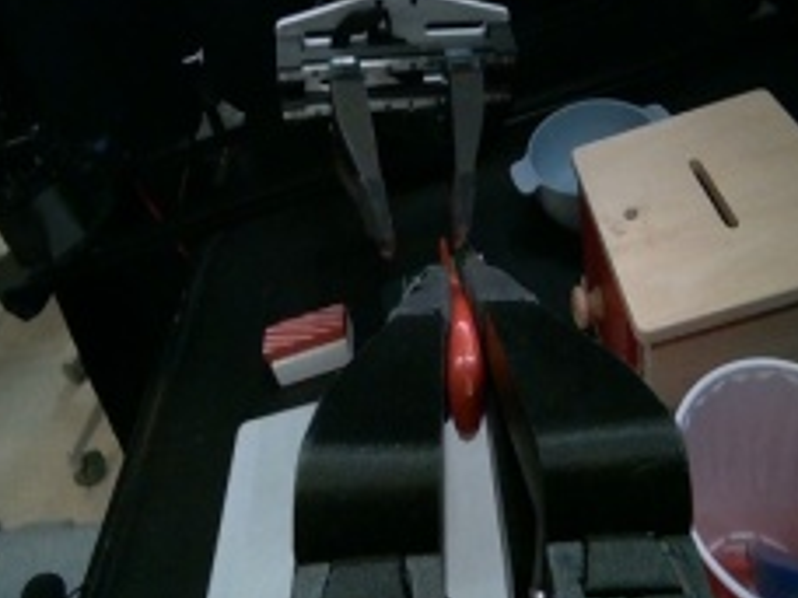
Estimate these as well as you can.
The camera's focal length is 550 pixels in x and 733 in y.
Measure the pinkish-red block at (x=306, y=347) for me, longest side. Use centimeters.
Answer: Roughly 8.3 centimeters at its longest.
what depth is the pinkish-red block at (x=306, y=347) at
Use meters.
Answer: About 0.506 meters.
